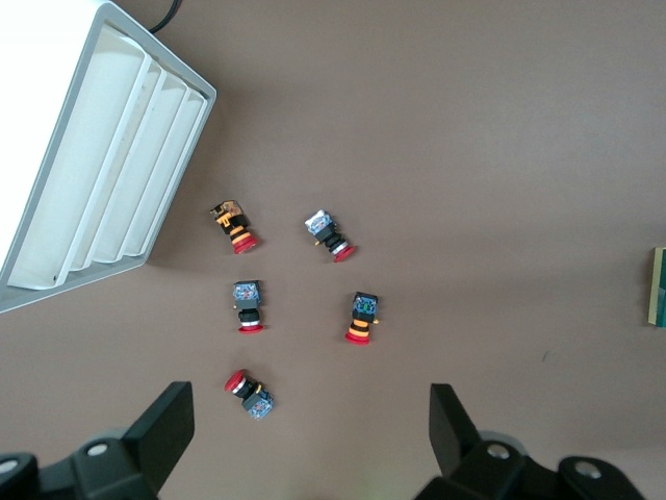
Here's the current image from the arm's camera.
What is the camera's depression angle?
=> 83 deg.
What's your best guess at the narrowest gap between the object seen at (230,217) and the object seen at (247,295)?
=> 2 in.
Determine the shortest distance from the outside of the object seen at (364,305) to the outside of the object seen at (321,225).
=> 2 in.
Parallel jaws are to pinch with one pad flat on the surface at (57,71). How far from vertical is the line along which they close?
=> 2 deg.
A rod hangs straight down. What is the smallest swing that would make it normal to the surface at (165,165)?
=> 89 deg.
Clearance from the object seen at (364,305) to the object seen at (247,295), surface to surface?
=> 5 in.
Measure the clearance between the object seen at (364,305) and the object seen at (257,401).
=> 6 in.
